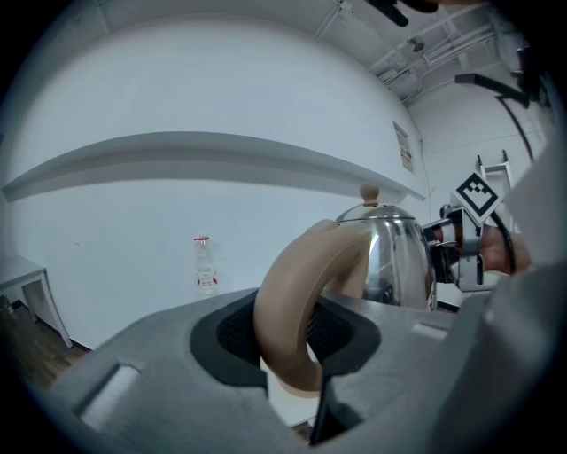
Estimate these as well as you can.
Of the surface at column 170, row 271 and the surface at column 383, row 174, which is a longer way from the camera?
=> The surface at column 383, row 174.
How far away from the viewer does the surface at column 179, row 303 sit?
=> Approximately 0.515 m.
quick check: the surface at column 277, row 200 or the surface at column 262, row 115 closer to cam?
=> The surface at column 262, row 115.
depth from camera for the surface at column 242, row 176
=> Approximately 0.618 m.
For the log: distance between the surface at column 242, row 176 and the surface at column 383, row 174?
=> Approximately 0.938 m.
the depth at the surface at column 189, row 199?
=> Approximately 0.535 m.
